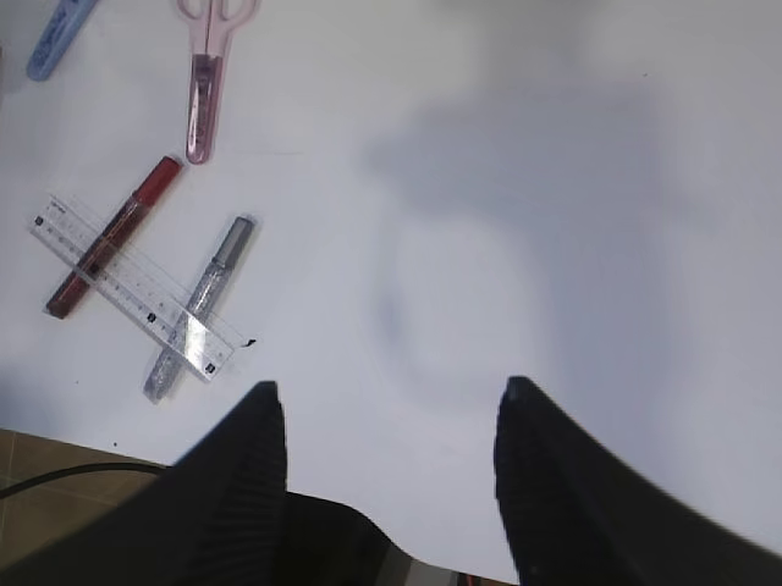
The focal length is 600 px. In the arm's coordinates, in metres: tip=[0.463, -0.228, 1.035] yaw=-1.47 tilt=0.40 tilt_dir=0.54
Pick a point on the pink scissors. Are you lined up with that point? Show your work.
Pink scissors: pixel (213, 27)
Going straight down, the gripper lands at: (451, 286)
Gap right in the picture ≈ -0.152 m
Gap up in the picture ≈ 0.162 m
Picture right, in the arm's axes = (cos(yaw), sin(yaw)) = (cos(-1.47), sin(-1.47)) = (0.101, -0.995)
Picture up, in the arm's axes = (-sin(yaw), cos(yaw)) = (0.995, 0.101)
Move = gap right × picture right + gap up × picture up = -0.152 × (0.101, -0.995) + 0.162 × (0.995, 0.101) = (0.146, 0.168) m
New position = tip + move = (0.463, -0.228) + (0.146, 0.168) = (0.609, -0.060) m
Distance to move = √(0.146² + 0.168²) = 0.223 m
Lined up (within 0.02 m)? 0.223 ≥ 0.02, so no
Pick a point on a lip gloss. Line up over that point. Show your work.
Lip gloss: pixel (128, 219)
Going straight down, the gripper lands at: (451, 286)
Gap right in the picture ≈ -0.206 m
Gap up in the picture ≈ 0.041 m
Picture right, in the arm's axes = (cos(yaw), sin(yaw)) = (cos(-1.47), sin(-1.47)) = (0.101, -0.995)
Picture up, in the arm's axes = (-sin(yaw), cos(yaw)) = (0.995, 0.101)
Move = gap right × picture right + gap up × picture up = -0.206 × (0.101, -0.995) + 0.041 × (0.995, 0.101) = (0.020, 0.209) m
New position = tip + move = (0.463, -0.228) + (0.020, 0.209) = (0.483, -0.019) m
Distance to move = √(0.020² + 0.209²) = 0.210 m
Lined up before moving (within 0.02 m)? 0.210 ≥ 0.02, so no
